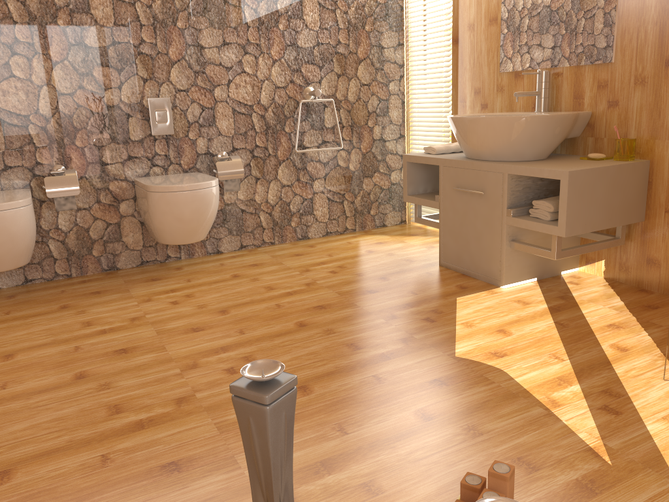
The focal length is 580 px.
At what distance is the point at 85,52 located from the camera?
2.97 metres

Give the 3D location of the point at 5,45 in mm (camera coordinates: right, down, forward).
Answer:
(-1590, -993, 2800)

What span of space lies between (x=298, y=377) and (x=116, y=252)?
69.8 inches

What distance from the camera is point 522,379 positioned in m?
1.82

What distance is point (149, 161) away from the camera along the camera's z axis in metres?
3.22

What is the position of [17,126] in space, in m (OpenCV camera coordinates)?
(-1.58, -0.62, 2.89)

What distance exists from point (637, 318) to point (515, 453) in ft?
3.67

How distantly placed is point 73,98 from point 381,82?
187 centimetres

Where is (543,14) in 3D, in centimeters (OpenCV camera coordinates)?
(103, -116, 285)

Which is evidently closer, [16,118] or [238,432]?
[238,432]

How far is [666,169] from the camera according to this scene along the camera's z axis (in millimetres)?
2422

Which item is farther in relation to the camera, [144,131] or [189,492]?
[144,131]

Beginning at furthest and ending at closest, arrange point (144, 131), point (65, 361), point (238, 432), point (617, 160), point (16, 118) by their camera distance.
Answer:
point (144, 131), point (16, 118), point (617, 160), point (65, 361), point (238, 432)

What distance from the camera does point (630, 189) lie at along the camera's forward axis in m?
2.46

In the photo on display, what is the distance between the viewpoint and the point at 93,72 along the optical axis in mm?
3001

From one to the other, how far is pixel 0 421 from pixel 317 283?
1.52 metres

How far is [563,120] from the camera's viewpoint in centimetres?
255

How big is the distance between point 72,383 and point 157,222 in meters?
1.17

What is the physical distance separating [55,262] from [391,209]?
2141mm

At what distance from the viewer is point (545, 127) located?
2531mm

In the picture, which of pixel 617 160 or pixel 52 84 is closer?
pixel 617 160

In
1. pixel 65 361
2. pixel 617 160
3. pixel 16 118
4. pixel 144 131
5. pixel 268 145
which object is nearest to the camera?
pixel 65 361

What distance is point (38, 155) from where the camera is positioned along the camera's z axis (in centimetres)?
296
